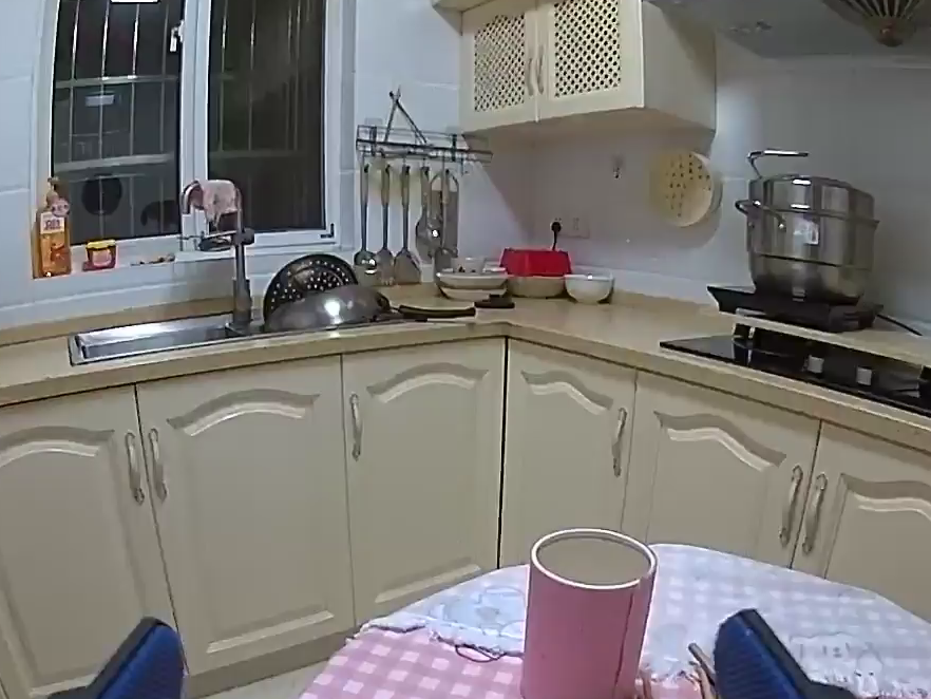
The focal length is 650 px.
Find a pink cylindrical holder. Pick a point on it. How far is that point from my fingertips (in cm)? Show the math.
Where the fingertips would meet: pixel (445, 607), depth ≈ 13.1 cm
Pink cylindrical holder: pixel (577, 597), depth ≈ 37.2 cm
Forward = object depth - fingertip depth = 37.2 - 13.1 = 24.1 cm
Right of the fingertips ≈ 7.8 cm
Down from the fingertips ≈ 5.9 cm
Distance = √(forward² + right² + down²) = √(24.1² + 7.8² + 5.9²) = 26.0 cm
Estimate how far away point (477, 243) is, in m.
2.103
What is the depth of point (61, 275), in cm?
144.4
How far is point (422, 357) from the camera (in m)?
1.435
